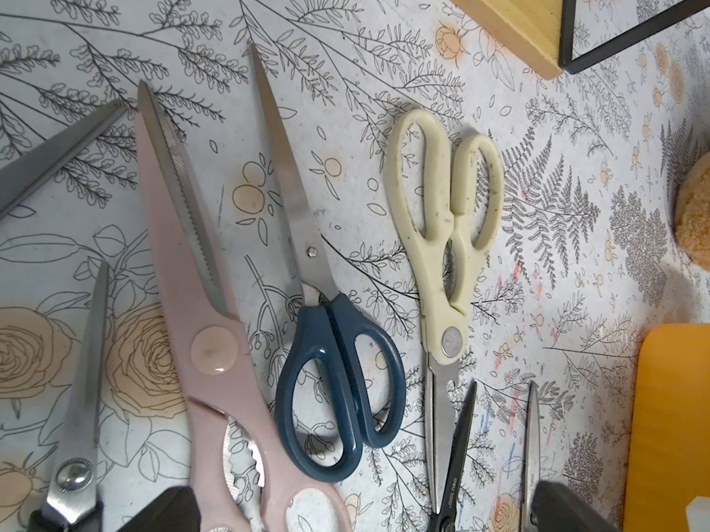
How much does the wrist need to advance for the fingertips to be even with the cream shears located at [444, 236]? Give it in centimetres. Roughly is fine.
The cream shears located at [444, 236]: 12 centimetres.
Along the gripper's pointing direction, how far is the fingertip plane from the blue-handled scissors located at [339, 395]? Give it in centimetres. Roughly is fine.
Close to 6 centimetres.
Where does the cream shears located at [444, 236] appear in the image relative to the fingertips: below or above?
The cream shears located at [444, 236] appears above the fingertips in the image.
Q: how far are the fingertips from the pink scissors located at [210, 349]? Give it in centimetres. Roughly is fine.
The pink scissors located at [210, 349] is 7 centimetres away.
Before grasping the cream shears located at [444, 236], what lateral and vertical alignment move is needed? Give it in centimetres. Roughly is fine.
Shift it 5 centimetres to the right and 3 centimetres up.
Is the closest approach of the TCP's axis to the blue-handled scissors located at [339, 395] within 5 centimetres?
Yes
